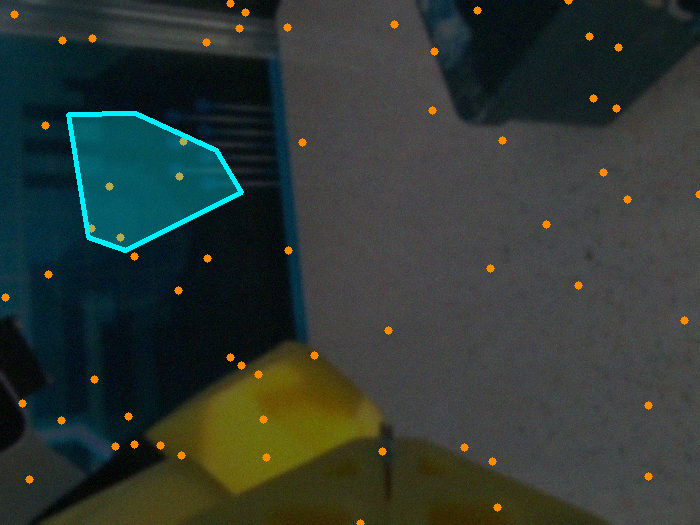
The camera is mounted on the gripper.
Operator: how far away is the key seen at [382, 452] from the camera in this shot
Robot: about 8.5 centimeters
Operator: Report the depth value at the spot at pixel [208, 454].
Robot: about 13.3 centimeters
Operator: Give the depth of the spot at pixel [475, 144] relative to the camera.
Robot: about 35.6 centimeters
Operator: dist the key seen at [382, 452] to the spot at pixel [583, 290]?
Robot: about 22.3 centimeters
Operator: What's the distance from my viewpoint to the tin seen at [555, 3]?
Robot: about 18.4 centimeters
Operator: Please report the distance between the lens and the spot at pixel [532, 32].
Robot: about 19.5 centimeters
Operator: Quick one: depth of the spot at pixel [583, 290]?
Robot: about 27.7 centimeters
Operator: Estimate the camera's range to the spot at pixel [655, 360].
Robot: about 24.0 centimeters
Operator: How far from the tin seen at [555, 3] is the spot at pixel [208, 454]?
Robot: about 17.2 centimeters
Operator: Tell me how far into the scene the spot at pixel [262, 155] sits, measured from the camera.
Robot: about 80.4 centimeters
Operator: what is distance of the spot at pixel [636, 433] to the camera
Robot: about 25.1 centimeters
